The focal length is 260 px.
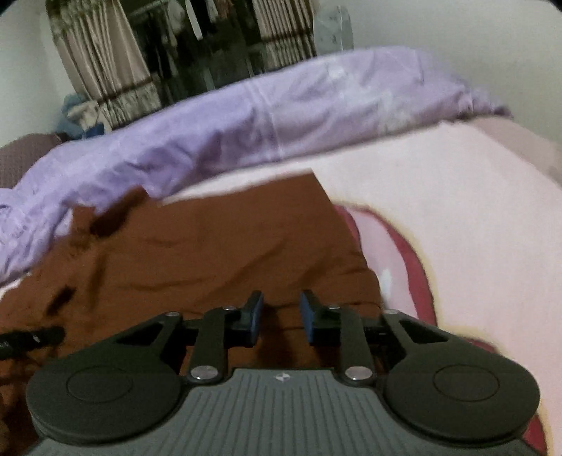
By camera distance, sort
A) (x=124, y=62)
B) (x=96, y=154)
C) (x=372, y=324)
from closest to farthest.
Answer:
(x=372, y=324)
(x=96, y=154)
(x=124, y=62)

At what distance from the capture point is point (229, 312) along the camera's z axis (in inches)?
3.66

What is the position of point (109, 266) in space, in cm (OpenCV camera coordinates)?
(-17.0, 3.2, 21.3)

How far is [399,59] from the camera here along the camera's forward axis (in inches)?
21.43

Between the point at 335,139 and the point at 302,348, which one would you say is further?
the point at 335,139

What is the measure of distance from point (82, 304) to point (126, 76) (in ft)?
7.81

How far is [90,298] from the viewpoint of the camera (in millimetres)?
183

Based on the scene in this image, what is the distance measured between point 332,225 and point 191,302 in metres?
0.12

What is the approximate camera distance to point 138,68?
5.549 feet

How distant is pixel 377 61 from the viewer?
21.24 inches

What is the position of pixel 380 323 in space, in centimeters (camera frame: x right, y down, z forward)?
(3.4, 3.2, 8.5)

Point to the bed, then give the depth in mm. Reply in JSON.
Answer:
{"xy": [456, 196], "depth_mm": 236}

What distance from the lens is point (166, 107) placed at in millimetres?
2045

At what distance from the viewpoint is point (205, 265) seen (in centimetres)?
18.7

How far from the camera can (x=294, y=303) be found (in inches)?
5.88

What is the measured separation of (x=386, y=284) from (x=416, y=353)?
13.6 centimetres

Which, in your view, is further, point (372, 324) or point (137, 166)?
point (137, 166)

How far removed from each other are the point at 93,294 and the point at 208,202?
14.6 cm
